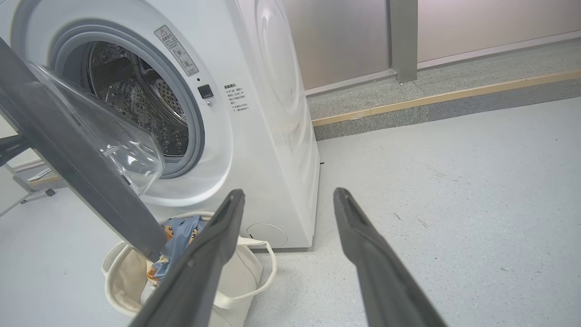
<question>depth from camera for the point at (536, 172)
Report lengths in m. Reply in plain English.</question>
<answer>The range from the camera to the point at (536, 172) is 0.628 m.</answer>
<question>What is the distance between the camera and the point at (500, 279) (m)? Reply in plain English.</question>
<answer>The point at (500, 279) lies at roughly 0.445 m from the camera.</answer>
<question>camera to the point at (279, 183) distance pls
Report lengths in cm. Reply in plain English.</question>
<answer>Along the camera's viewing axis, the point at (279, 183) is 49.1 cm out.</answer>
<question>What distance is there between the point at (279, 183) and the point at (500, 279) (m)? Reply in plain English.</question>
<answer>The real-world distance between the point at (279, 183) and the point at (500, 279) is approximately 0.510 m.</answer>
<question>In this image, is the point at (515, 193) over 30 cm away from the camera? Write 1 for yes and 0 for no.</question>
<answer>1</answer>
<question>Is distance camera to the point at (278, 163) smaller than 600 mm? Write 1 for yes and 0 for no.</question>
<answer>1</answer>
